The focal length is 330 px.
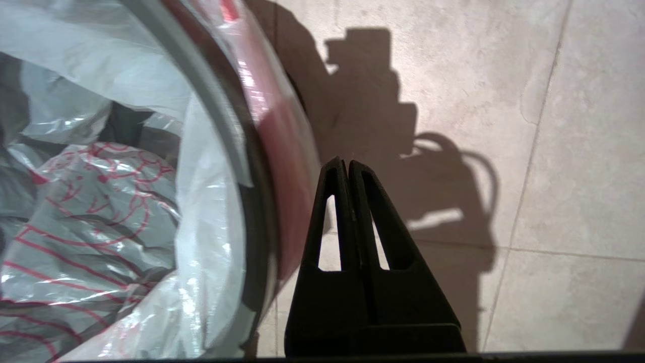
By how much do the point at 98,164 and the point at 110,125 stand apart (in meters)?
0.050

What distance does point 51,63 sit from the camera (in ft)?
0.647

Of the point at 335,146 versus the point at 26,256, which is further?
the point at 335,146

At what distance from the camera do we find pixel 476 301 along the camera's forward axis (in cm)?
43.6

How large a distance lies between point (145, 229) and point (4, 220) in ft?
0.313

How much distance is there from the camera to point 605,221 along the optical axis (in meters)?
0.387

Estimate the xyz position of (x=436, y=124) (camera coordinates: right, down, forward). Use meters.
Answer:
(0.128, -0.066, 0.374)

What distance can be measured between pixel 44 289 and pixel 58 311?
0.018 meters

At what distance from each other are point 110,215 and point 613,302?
22.71 inches

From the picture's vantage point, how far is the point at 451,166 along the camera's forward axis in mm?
387

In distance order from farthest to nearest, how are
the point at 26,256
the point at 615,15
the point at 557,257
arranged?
the point at 557,257 > the point at 615,15 > the point at 26,256

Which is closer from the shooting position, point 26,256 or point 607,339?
point 26,256

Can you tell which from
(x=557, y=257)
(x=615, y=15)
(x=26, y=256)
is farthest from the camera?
(x=557, y=257)

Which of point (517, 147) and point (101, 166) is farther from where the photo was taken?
point (517, 147)

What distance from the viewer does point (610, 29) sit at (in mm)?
326

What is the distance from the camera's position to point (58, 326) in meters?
0.210

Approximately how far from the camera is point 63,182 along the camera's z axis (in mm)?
241

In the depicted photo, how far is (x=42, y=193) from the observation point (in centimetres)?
23.8

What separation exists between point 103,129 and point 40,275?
0.418 feet

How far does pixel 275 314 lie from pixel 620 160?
48.2 cm

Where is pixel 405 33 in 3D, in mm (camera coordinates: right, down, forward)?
(86, -159, 346)

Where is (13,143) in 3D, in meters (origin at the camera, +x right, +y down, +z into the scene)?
(-0.237, -0.030, 0.244)

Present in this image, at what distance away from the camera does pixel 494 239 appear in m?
0.409
